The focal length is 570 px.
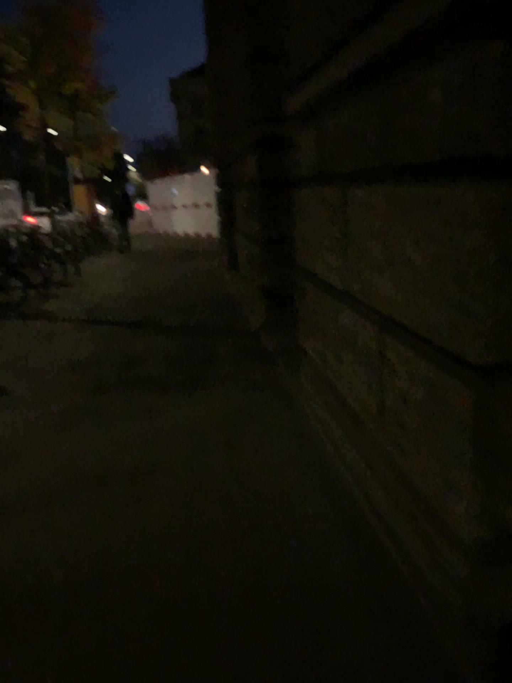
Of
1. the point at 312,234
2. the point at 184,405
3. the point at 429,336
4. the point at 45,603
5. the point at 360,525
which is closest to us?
the point at 429,336

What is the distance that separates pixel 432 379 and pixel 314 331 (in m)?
1.50

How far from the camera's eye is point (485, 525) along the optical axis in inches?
63.1

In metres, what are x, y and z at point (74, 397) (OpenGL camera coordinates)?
(-1.26, -0.44, -3.99)

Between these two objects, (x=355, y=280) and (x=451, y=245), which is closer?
(x=451, y=245)

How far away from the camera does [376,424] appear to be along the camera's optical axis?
226 centimetres

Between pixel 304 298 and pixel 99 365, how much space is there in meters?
2.12

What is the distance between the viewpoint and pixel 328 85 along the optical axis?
97.0 inches

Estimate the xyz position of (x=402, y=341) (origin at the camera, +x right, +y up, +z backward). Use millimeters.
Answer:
(490, -25, -1895)

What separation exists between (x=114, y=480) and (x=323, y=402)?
1.17m

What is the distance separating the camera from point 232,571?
204 centimetres

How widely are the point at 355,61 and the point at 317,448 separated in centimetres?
180

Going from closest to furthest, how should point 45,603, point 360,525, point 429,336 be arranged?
point 429,336, point 45,603, point 360,525

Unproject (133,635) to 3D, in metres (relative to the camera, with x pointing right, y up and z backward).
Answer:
(-0.38, -0.93, -1.77)

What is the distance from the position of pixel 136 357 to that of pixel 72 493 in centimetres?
229

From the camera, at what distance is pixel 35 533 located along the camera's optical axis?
2.37 m

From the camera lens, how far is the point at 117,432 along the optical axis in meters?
3.33

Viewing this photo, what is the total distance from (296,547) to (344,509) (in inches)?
12.4

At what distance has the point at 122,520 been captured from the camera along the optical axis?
2412 millimetres

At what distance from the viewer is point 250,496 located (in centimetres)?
252

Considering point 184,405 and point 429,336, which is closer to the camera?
point 429,336

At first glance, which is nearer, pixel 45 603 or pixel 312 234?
pixel 45 603

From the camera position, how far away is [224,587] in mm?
1957
